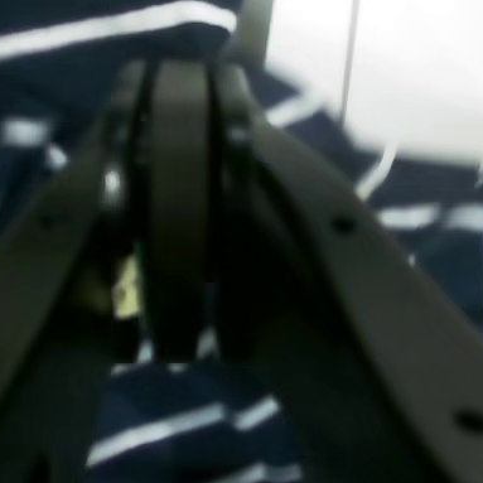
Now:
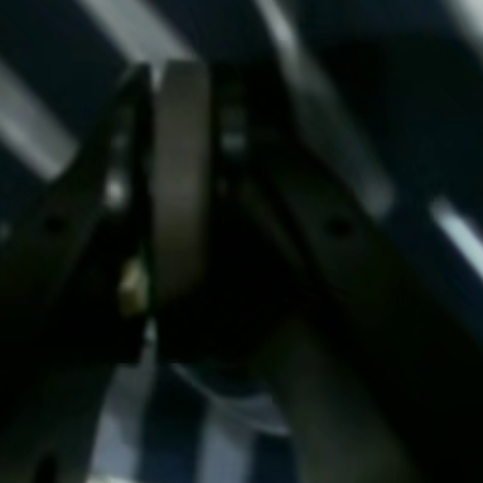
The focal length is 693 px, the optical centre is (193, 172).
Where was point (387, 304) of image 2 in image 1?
on the gripper
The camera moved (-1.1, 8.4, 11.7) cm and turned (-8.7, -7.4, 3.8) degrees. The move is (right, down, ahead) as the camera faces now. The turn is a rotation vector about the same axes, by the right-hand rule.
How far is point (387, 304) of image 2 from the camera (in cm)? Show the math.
Match in image 1: it moves with the camera, so can't triangulate
Depth by eye ~ 7.0 cm
